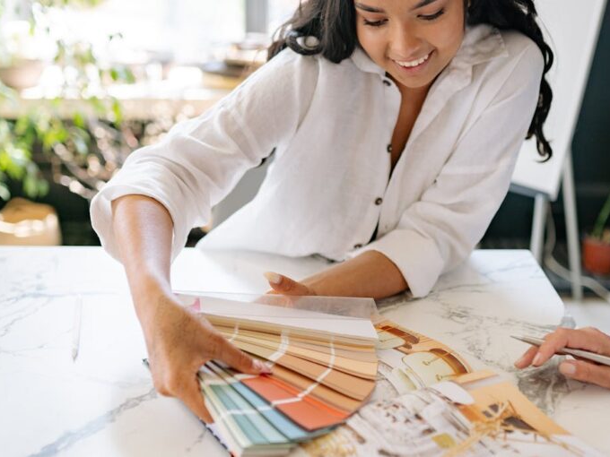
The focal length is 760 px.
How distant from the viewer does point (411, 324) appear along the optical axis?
46.2 inches

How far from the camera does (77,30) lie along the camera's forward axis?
294 centimetres

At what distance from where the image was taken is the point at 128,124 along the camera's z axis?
10.4 feet

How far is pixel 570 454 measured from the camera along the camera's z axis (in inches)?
33.4

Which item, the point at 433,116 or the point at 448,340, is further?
the point at 433,116

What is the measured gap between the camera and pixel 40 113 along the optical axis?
104 inches

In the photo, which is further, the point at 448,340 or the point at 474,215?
the point at 474,215

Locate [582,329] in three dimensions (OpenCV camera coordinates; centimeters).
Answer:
(38, 14, 107)

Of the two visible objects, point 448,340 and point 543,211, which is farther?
point 543,211

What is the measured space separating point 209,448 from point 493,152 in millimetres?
796

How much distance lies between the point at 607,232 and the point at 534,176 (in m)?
0.90

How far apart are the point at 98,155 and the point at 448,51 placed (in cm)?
222

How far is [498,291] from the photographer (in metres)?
1.32

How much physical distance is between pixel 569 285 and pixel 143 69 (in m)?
1.93

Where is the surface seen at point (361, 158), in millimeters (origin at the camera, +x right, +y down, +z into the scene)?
(106, -132, 1440)

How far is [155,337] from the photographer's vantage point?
0.93 m

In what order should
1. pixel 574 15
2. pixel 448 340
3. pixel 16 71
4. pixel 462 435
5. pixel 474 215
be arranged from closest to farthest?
pixel 462 435
pixel 448 340
pixel 474 215
pixel 574 15
pixel 16 71

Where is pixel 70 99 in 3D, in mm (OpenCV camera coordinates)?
(-895, -495, 2873)

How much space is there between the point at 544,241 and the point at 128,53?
199 centimetres

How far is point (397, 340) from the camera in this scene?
109 cm

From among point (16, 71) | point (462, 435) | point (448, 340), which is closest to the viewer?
point (462, 435)

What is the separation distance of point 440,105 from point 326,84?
218 millimetres

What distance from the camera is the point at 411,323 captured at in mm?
1177
